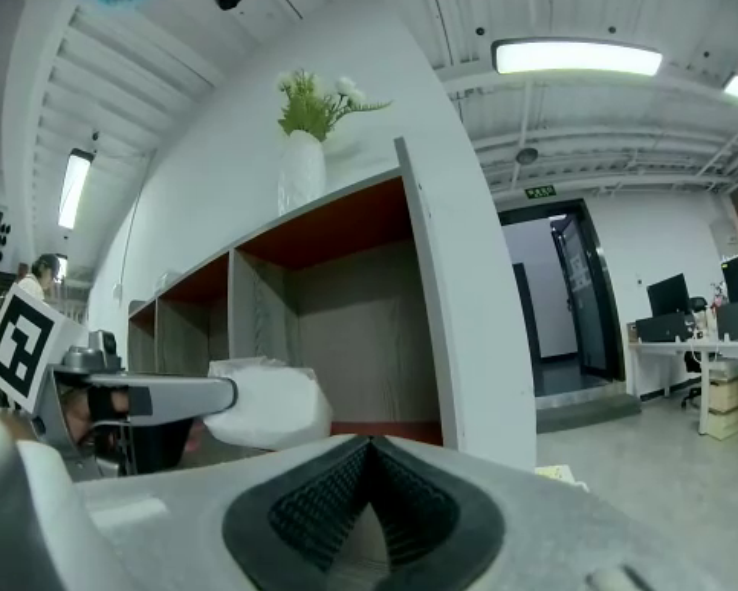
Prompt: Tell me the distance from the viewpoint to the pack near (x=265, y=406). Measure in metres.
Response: It's 0.145 m away.

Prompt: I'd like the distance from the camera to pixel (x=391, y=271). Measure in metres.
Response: Close to 0.333 m.

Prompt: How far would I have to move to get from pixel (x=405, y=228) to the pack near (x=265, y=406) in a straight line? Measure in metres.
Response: Around 0.263 m.

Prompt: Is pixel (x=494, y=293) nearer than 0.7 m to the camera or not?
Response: yes

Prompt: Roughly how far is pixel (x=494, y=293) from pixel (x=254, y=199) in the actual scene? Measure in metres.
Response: 0.540 m or so.

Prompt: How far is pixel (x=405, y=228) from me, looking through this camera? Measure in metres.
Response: It's 0.305 m away.

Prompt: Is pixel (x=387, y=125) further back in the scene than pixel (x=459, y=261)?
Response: yes

